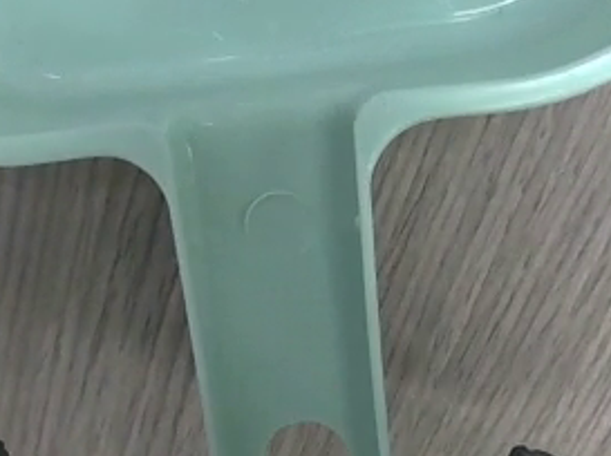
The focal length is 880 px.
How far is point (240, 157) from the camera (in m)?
0.114
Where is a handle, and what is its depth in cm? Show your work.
Pixel: (267, 191)
Endpoints: (205, 395), (381, 381)
Apparent size = sqrt((381 - 205)^2 + (395 - 381)^2) = 177 px
Real size: about 2.5 cm
Distance = focal length * real size / apparent size = 880 * 2.5 / 177 = 12.4 cm
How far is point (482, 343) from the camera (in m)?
0.160
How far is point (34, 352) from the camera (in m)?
0.167
